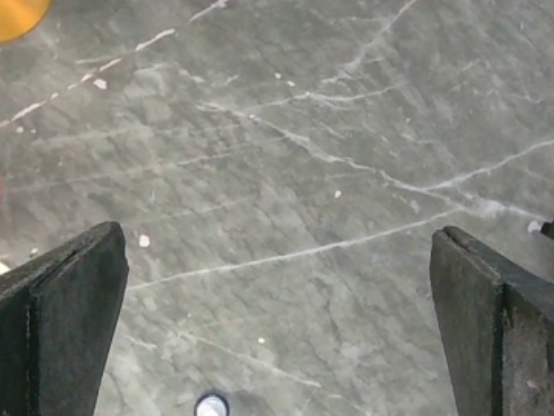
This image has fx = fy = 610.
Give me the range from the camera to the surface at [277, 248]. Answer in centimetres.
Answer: 40.2 cm
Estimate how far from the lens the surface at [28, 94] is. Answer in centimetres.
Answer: 40.6 cm
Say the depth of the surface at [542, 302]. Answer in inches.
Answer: 3.7 in
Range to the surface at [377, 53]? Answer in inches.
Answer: 17.0 in
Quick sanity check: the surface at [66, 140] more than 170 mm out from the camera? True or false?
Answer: true
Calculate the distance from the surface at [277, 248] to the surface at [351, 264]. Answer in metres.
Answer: 0.050 m
